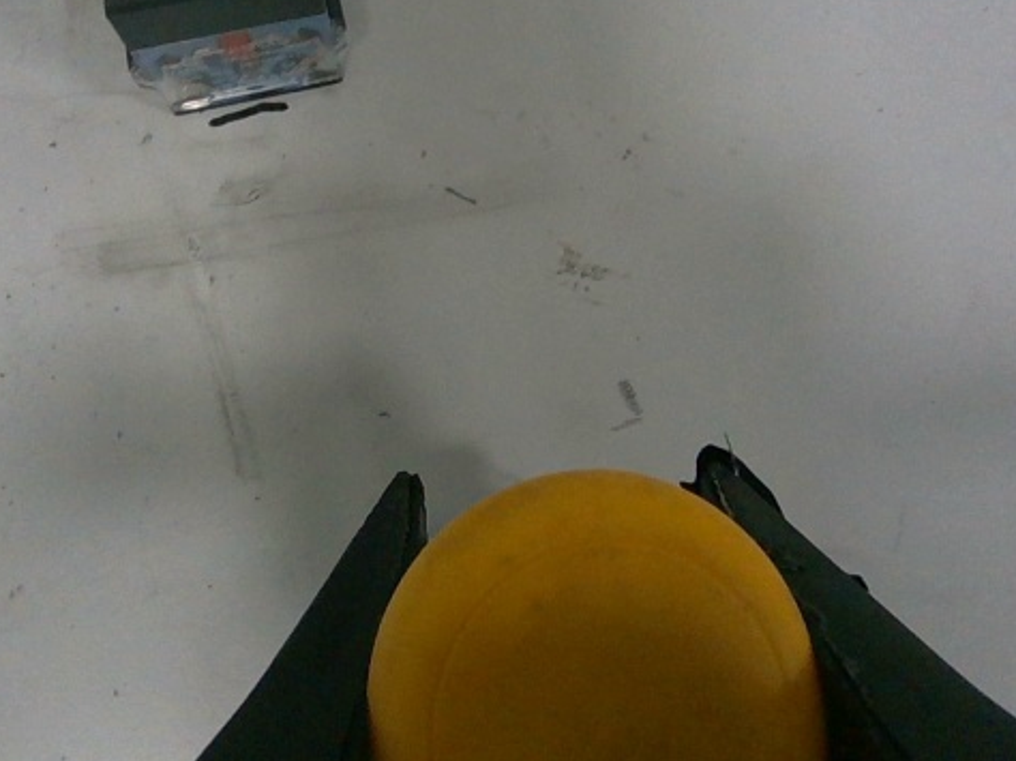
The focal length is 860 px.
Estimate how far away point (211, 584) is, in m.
0.14
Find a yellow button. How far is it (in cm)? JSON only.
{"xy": [590, 635], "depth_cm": 6.7}
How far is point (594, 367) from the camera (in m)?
0.15
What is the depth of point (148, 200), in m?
0.15
